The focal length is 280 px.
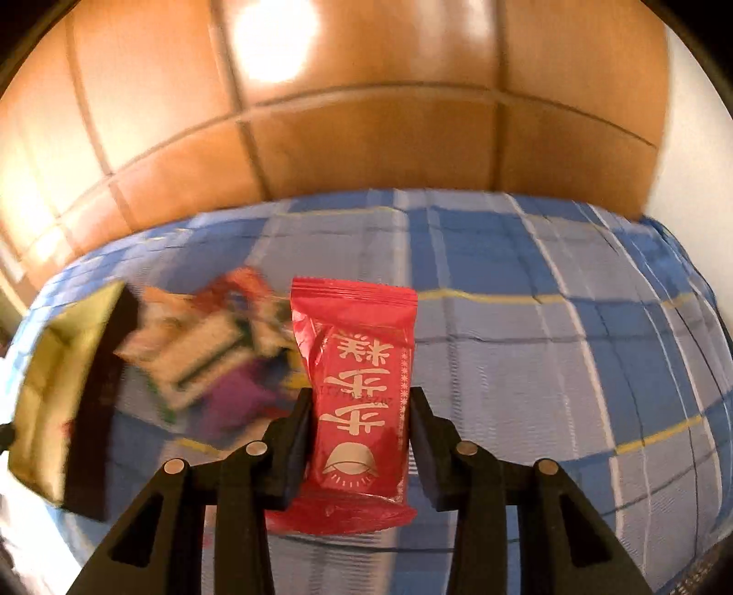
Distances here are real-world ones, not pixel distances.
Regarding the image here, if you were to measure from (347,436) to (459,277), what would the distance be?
21.4cm

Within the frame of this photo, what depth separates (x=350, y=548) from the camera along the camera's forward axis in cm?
12.6

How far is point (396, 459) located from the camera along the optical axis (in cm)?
9.1

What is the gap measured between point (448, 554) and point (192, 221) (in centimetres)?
56.2

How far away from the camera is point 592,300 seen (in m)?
0.224

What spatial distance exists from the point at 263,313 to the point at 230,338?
0.116 ft

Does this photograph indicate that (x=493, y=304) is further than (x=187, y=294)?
No

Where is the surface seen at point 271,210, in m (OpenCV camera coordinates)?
(-0.136, -0.167, 0.393)

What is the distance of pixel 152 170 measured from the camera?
0.388 m

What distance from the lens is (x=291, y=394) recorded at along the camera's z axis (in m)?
0.189

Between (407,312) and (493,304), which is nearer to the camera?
(407,312)

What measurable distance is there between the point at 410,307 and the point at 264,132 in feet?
1.346

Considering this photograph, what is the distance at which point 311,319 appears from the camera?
4.42 inches

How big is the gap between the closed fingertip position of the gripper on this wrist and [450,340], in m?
0.116

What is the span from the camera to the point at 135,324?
25.6 cm

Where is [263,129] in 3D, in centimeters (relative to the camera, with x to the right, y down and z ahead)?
(-15.4, -29.9, 35.1)

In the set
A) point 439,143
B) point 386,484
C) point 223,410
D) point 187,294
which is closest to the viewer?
point 386,484

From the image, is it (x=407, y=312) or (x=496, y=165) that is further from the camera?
(x=496, y=165)

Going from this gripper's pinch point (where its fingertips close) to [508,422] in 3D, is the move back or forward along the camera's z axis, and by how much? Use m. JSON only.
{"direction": "forward", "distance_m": 0.039}

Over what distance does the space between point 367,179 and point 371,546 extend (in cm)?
45.9

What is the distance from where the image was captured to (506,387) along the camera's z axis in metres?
0.186

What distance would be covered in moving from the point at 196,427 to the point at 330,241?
244mm

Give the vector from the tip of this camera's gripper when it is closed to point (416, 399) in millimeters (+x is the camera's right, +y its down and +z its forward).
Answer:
(20, -6, -26)

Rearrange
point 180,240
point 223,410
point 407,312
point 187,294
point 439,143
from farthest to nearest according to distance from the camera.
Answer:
point 180,240 → point 439,143 → point 187,294 → point 223,410 → point 407,312

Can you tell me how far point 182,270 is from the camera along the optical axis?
326 millimetres

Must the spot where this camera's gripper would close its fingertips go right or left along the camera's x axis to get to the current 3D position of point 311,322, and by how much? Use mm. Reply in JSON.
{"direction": "left", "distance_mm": 21}

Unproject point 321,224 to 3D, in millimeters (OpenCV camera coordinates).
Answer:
(-51, -123, 348)
